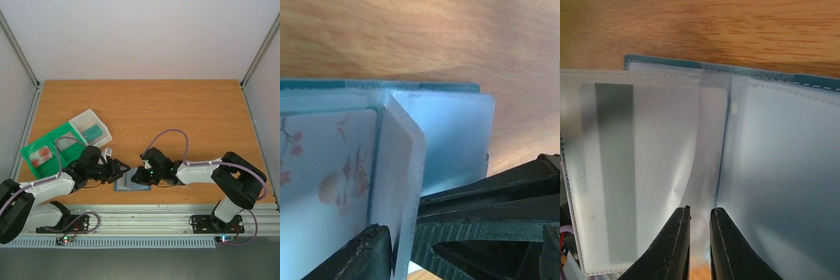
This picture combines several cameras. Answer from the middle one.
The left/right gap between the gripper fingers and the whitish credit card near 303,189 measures 0.053 metres to the left.
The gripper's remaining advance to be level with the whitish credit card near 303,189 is 0.013 metres.
